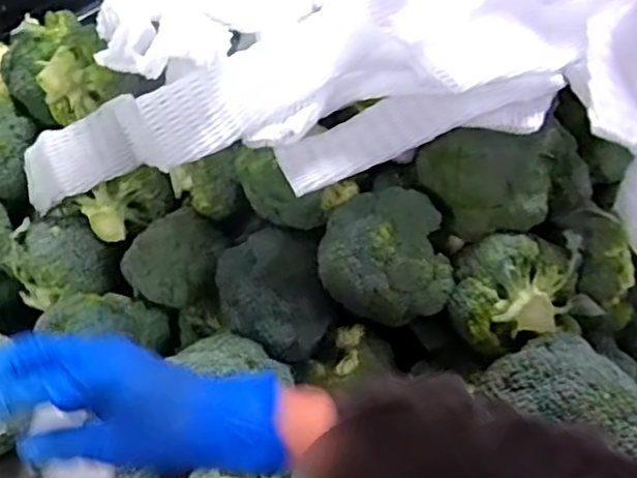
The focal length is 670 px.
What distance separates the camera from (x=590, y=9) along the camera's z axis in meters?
0.536

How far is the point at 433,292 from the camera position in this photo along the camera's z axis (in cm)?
56.8

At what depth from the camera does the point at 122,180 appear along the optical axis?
0.695 meters

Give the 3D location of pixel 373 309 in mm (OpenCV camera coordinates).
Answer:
(48, 62, 584)

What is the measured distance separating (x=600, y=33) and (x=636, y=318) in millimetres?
300

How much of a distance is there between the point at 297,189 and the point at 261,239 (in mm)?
108

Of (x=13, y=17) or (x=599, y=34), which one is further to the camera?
(x=13, y=17)

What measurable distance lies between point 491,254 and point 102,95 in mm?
420

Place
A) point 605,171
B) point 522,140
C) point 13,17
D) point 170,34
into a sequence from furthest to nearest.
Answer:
point 13,17
point 605,171
point 522,140
point 170,34

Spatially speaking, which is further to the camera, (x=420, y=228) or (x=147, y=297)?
(x=147, y=297)

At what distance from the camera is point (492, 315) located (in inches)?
22.81

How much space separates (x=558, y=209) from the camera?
0.658 metres

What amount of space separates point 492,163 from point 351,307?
17.2 cm

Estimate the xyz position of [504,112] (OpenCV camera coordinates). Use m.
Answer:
(0.150, -0.103, 0.552)

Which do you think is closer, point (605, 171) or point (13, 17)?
point (605, 171)

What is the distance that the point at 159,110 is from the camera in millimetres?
543

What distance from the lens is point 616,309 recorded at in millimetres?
667

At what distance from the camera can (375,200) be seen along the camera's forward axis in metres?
0.586

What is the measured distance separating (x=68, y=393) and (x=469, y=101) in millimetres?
373

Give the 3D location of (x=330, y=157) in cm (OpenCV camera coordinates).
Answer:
(1.0, -6.9, 56.6)

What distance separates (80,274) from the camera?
0.663 m

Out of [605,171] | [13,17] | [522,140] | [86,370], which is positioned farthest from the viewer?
[13,17]

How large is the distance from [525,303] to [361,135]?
0.656 feet
